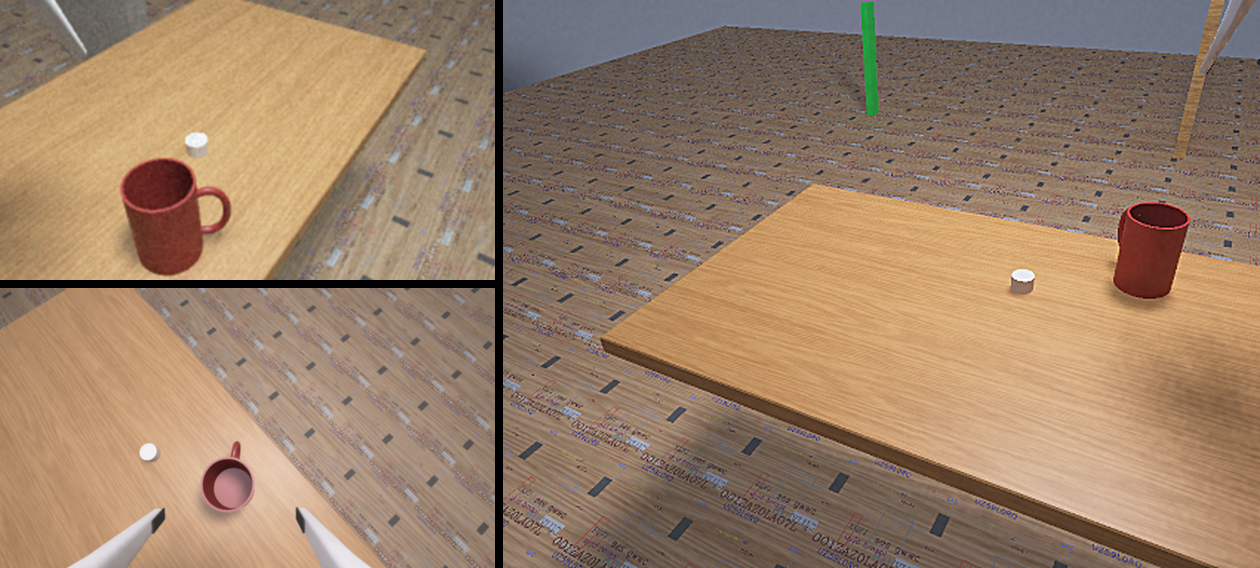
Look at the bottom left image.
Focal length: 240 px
Query: closest to cam between the point at x=446, y=533 and the cap located at x=150, y=452?
Result: cap located at x=150, y=452
Query: Give the depth of the mug located at x=228, y=482 relative to the camera. [inches] A rough figure will do. Just the number.
Result: 18
Query: Between the point at x=493, y=506 and the mug located at x=228, y=482, how far is it? [inches] A rough figure will do. Just the number.
Result: 50
Query: Measure how much further back the point at x=492, y=451 is relative to the point at x=253, y=551. [inches] A rough figure will do. Just the number.
Result: 27
Query: How far are the point at x=492, y=451 and the cap located at x=150, y=452 from each other? [inches] A rough figure will do. Just the number.
Result: 58
